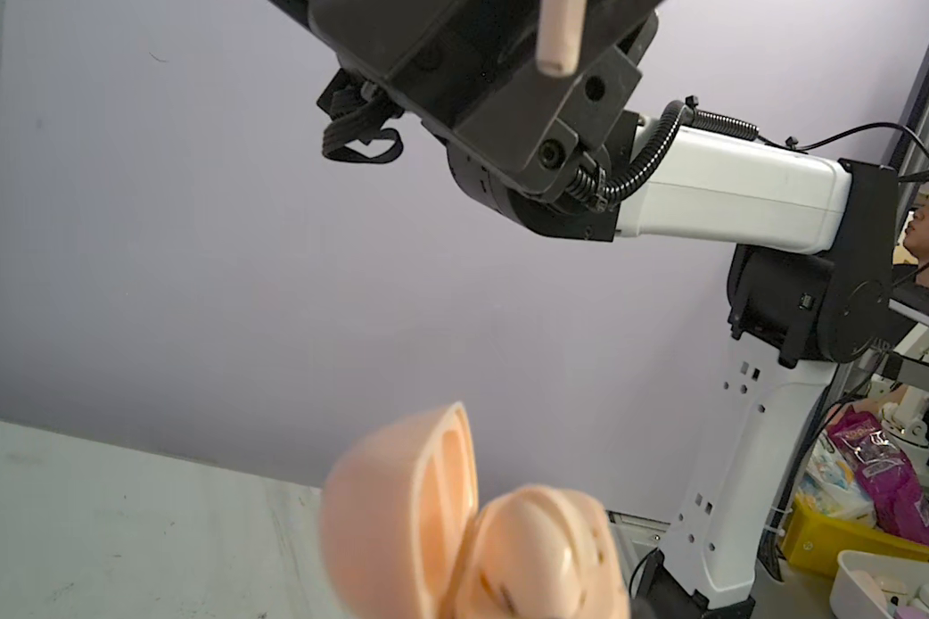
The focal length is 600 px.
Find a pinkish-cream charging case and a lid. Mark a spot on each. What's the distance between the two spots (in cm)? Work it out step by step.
Pinkish-cream charging case: pixel (503, 587), depth ≈ 7.3 cm
Lid: pixel (401, 487), depth ≈ 7.7 cm
Difference in the image plane ≈ 1.7 cm
Depth difference = 7.7 − 7.3 = 0.4 cm
Total distance = √(difference in the image plane² + depth difference²) = √(1.7² + 0.4²) = 1.7 cm
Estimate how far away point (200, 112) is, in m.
0.650
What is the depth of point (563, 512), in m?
0.077
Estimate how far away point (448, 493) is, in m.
0.083
